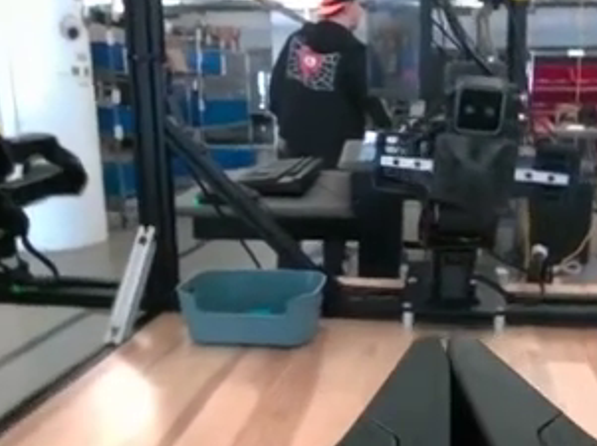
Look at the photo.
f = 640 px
Measured across, the blue bin at pixel (242, 320) comes to 14.6 cm.
The distance between the lens and the blue bin at pixel (242, 320) is 67.7 cm.
